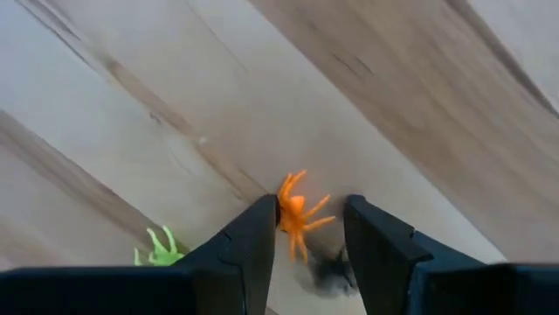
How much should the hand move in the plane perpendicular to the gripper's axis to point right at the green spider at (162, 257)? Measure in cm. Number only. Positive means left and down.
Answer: 6.0, 2.1
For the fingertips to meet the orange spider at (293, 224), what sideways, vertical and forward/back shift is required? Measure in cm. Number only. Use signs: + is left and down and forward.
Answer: 0.7, 0.4, -0.6
